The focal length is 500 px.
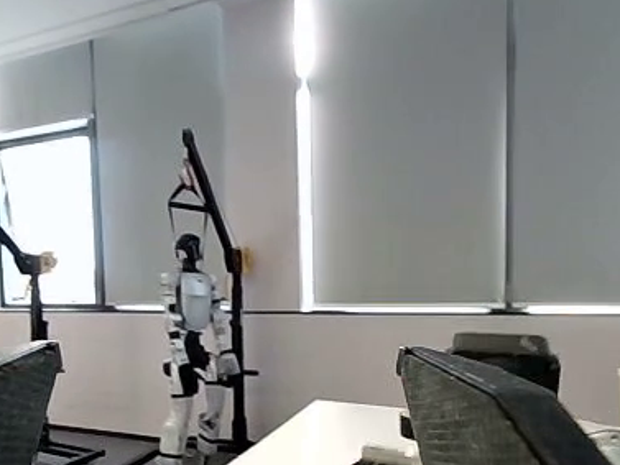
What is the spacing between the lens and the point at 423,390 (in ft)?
0.300

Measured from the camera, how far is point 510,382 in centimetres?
7.5

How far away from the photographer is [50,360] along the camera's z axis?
8.8 cm

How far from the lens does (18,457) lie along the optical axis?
7.2 cm

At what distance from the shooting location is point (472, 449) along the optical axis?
73 millimetres

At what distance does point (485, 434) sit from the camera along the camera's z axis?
2.75 inches
